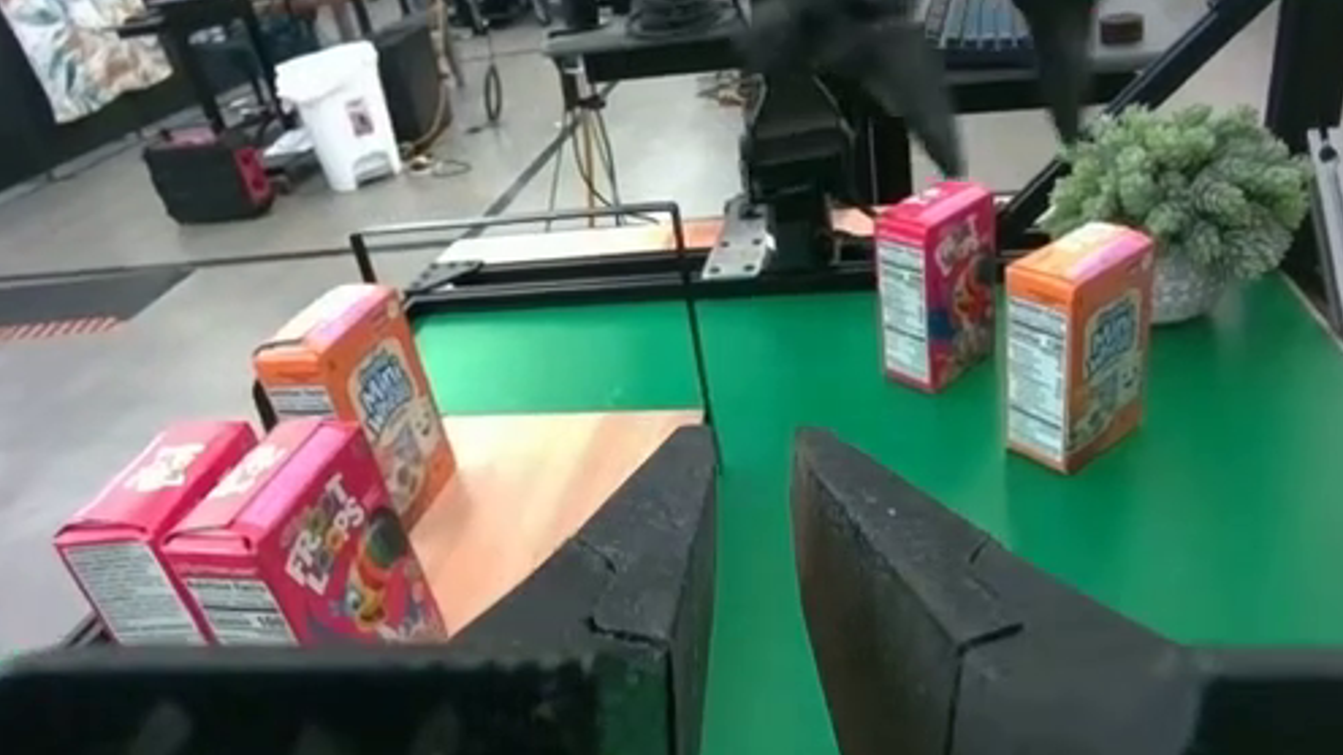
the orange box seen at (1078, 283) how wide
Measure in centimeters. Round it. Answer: 8 cm
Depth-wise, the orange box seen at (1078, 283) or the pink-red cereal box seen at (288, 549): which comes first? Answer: The pink-red cereal box
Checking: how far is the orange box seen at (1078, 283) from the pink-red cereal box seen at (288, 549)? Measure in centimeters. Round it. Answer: 38 cm
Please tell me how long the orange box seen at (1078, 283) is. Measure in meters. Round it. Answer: 0.13 m
